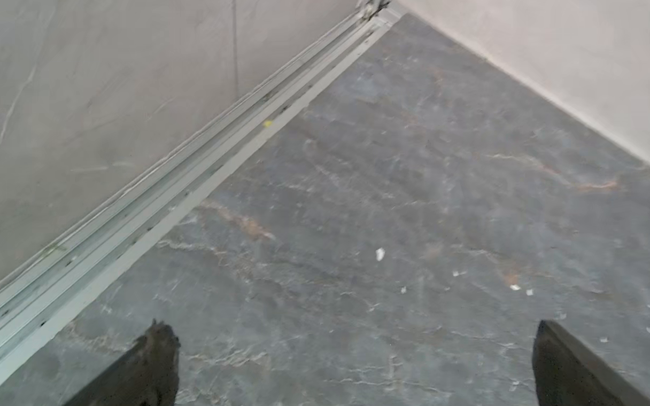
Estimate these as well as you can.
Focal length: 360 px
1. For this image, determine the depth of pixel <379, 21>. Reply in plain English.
The camera is separated from pixel <379, 21> by 49 cm.
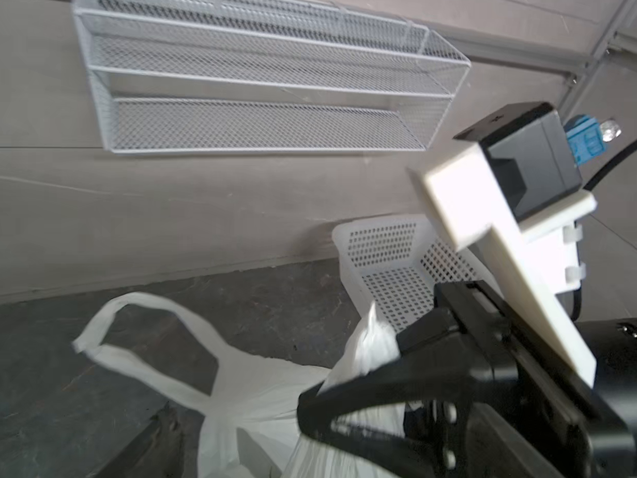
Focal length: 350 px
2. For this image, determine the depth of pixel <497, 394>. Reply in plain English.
The camera is separated from pixel <497, 394> by 12 cm.
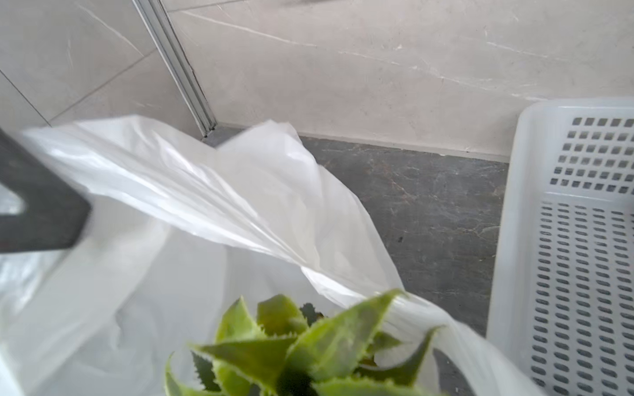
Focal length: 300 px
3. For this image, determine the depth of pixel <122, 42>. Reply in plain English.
The camera is separated from pixel <122, 42> by 58 cm.
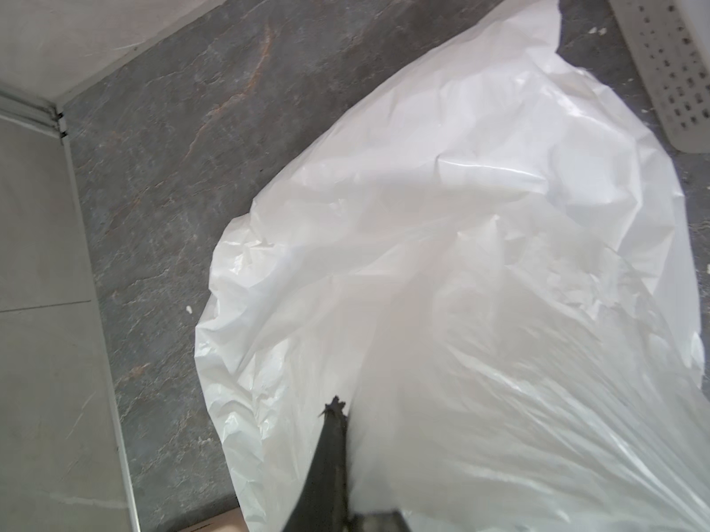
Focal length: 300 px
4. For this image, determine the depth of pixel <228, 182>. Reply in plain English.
The camera is separated from pixel <228, 182> by 35 cm.
